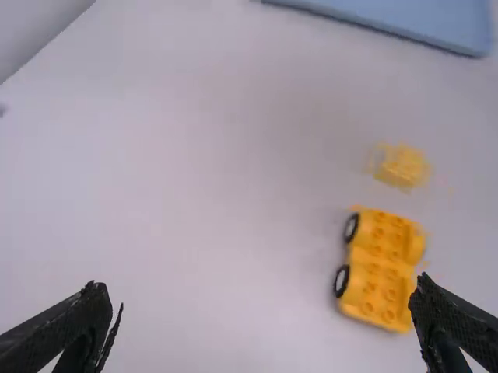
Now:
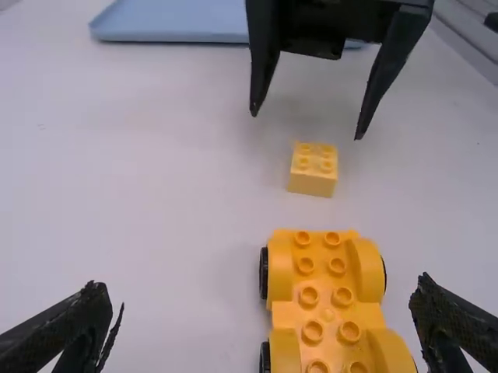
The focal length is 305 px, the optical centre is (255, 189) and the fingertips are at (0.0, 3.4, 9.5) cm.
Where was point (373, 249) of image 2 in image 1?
[422, 236]
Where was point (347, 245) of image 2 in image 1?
[406, 228]
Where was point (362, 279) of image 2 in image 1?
[410, 250]
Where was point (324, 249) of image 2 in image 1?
[391, 226]
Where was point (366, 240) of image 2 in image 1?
[420, 229]
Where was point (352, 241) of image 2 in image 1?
[409, 227]
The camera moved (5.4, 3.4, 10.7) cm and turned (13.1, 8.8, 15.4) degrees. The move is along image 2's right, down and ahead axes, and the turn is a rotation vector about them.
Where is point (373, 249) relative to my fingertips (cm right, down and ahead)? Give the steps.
In image 1: (422, 236)
Lens distortion: small
With the camera's turn undone = (422, 236) rotated by (-13.1, -8.8, -15.4) degrees = (387, 264)
Parallax in y = 264 - 249 = 15 px
Pixels from centre = 264 - 189 = 75 px
Depth = (focal length × move down - pixels from centre × move ahead) / parallax = (305 × 3.4 - 75 × 10.7) / 15 = (1037 - 802.5) / 15 = 234.5 / 15 = 15.6 cm
Right of the camera = (x - centre x) × depth / focal length = (373 - 255) × 15.6 / 305 = 6.0 cm
Down from the camera = (y - centre y) × depth / focal length = (249 - 189) × 15.6 / 305 = 3.1 cm
From the fingertips = (right, down, depth) - fingertips = (6.0, 3.1, 15.6) - (0.0, 3.4, 9.5) = (6.0, -0.3, 6.1) cm
Between the fingers? no
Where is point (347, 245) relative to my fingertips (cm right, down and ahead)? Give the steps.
In image 1: (406, 228)
Lens distortion: small, but there's too little parallax to triangulate reliably
Estimated depth ≈ 16.3 cm
Right of the camera = (x - centre x) × depth / focal length = (347 - 255) × 16.3 / 305 = 4.9 cm
Down from the camera = (y - centre y) × depth / focal length = (245 - 189) × 16.3 / 305 = 3.0 cm
From the fingertips = (right, down, depth) - fingertips = (4.9, 3.0, 16.3) - (0.0, 3.4, 9.5) = (4.9, -0.4, 6.8) cm
Between the fingers? no
